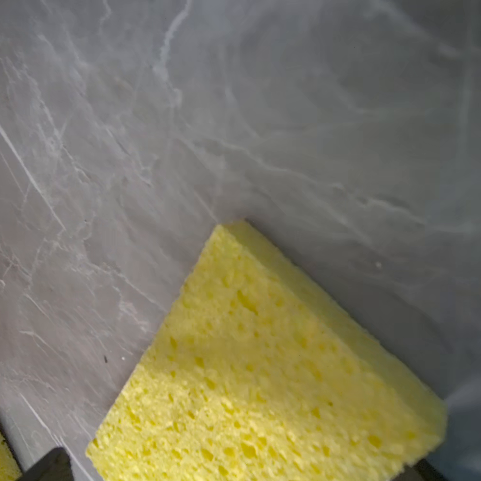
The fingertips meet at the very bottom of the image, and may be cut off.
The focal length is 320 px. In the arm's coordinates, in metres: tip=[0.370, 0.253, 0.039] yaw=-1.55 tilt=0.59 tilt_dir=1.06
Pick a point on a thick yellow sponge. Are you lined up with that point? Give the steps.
Thick yellow sponge: at (267, 417)
Spot straight below the gripper: (247, 446)
Error right in the picture ≈ 0.006 m
Error up in the picture ≈ 0.012 m
Picture right, in the arm's axes = (cos(yaw), sin(yaw)) = (cos(-1.55), sin(-1.55)) = (0.021, -1.000)
Picture up, in the arm's axes = (-sin(yaw), cos(yaw)) = (1.000, 0.021)
Move = error right · picture right + error up · picture up = 0.006 · (0.021, -1.000) + 0.012 · (1.000, 0.021) = (0.012, -0.006) m
Goal = tip + move = (0.370, 0.253) + (0.012, -0.006) = (0.382, 0.247) m
Length of the move = √(0.012² + (-0.006)²) = 0.013 m
Lined up (within 0.02 m)? 0.013 < 0.02, so yes
